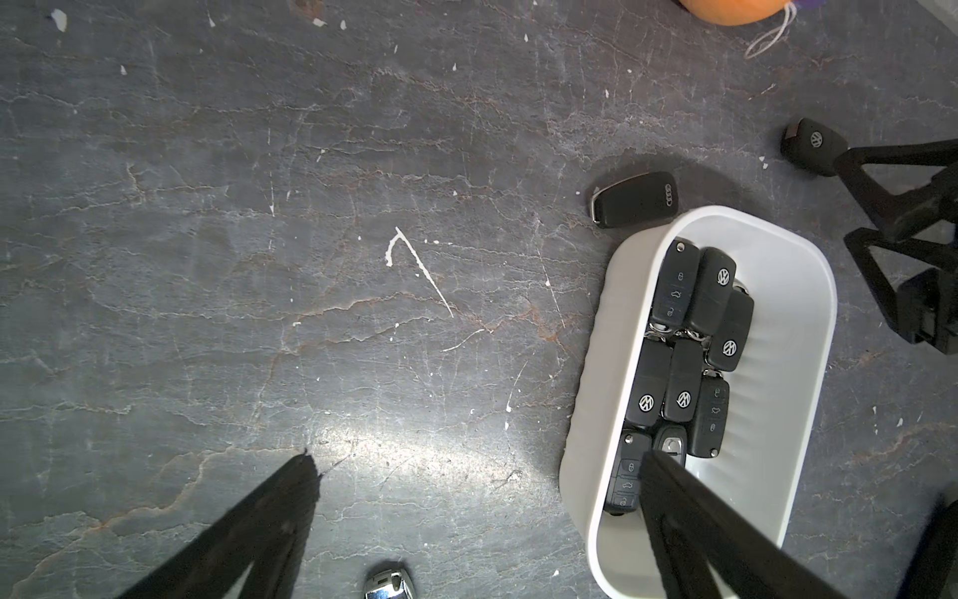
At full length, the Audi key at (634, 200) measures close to 6.8 cm.
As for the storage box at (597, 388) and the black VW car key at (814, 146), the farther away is the black VW car key.
